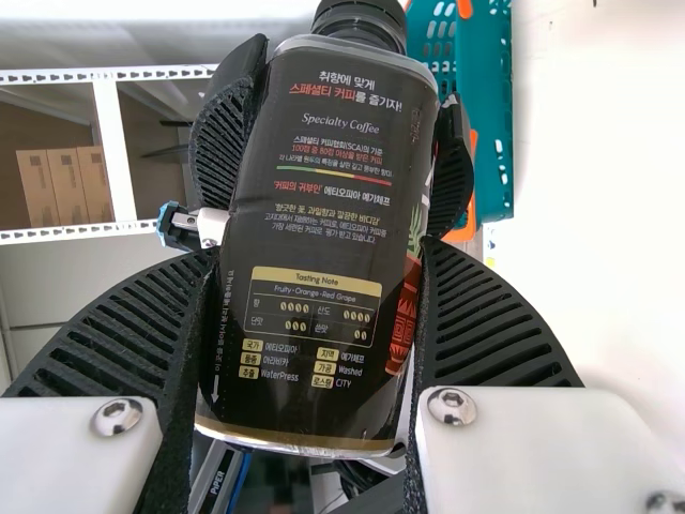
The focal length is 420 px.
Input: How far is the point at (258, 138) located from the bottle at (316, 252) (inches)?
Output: 1.3 inches
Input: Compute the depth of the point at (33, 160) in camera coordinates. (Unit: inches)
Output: 40.4 inches
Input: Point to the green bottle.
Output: Not visible
